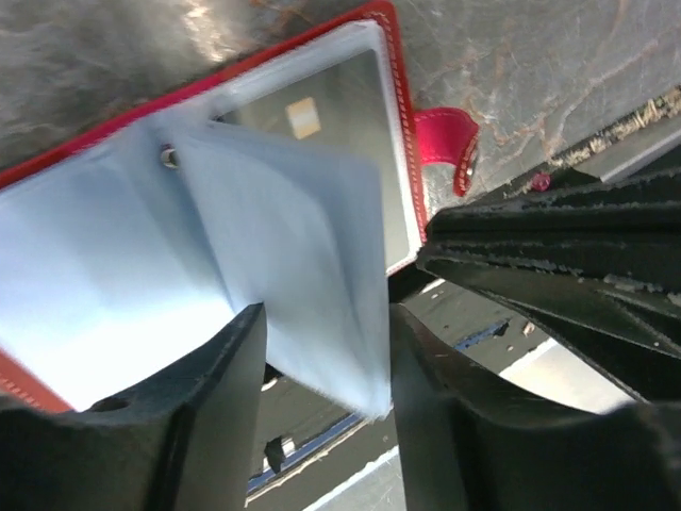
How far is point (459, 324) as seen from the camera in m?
0.254

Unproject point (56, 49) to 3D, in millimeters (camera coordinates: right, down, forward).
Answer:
(-67, -48, 106)

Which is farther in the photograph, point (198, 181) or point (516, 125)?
point (516, 125)

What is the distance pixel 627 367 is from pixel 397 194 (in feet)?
0.319

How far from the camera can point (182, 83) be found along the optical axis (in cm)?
12.4

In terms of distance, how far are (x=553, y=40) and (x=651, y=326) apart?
13.7cm

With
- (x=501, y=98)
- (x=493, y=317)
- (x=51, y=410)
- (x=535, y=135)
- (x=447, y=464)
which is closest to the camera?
(x=447, y=464)

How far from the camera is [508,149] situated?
0.662 ft

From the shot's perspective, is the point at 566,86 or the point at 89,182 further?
the point at 566,86

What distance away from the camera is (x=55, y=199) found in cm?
11.8

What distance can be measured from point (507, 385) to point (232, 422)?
5.6 centimetres

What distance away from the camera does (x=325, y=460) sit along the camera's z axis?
9.98 inches

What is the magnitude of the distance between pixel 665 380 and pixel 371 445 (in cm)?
19.4

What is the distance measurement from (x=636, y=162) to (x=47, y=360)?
300mm

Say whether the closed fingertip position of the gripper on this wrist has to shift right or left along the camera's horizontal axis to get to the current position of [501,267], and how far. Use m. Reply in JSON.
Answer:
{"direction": "right", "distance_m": 0.037}

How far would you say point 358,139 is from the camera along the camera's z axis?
160 millimetres

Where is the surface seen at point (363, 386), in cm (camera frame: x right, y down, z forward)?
(0.6, 3.8, 13.2)

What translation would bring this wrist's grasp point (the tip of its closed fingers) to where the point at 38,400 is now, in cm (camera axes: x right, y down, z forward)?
(-9.5, 2.9, 0.0)

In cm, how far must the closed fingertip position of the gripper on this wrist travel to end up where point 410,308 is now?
8.7

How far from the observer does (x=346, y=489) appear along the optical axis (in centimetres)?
28.4

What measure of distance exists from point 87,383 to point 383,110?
0.456ft

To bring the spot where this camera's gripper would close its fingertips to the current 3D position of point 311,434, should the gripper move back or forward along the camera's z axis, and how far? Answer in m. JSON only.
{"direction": "forward", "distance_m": 0.090}

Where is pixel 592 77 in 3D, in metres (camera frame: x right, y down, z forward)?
(0.111, -0.079, 0.204)

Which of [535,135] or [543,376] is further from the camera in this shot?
[543,376]

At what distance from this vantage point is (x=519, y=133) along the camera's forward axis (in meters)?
0.201

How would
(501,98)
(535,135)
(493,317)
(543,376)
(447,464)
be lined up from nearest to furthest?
(447,464)
(501,98)
(535,135)
(493,317)
(543,376)

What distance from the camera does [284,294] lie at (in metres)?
0.133
